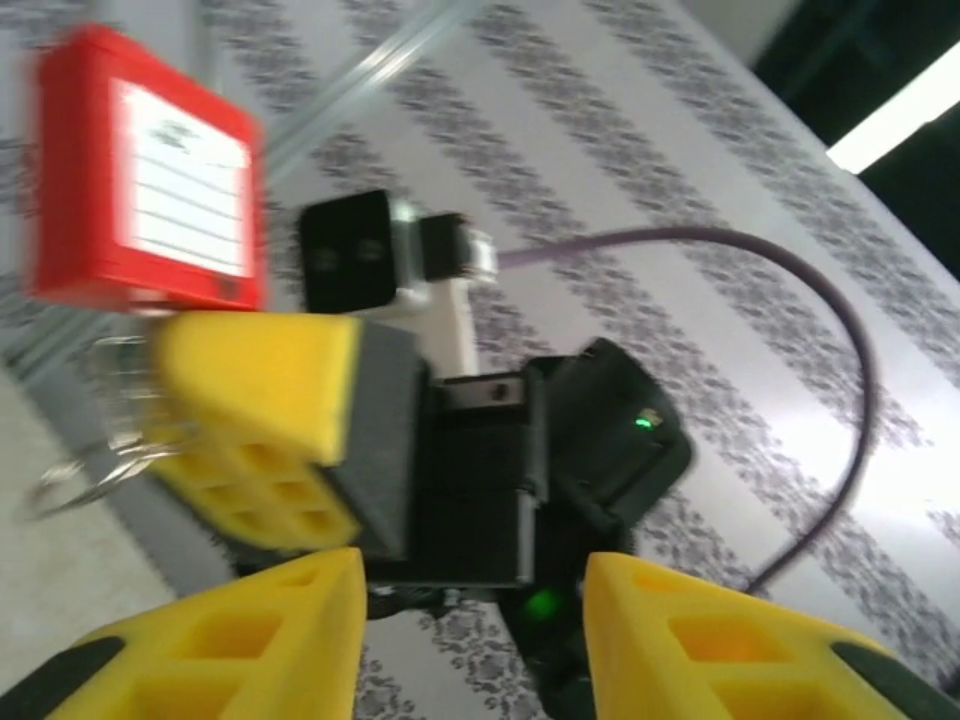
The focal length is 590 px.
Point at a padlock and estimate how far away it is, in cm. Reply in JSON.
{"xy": [143, 180], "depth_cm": 10.3}
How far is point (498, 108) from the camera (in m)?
0.76
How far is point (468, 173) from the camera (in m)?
0.75
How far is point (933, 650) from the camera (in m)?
0.68
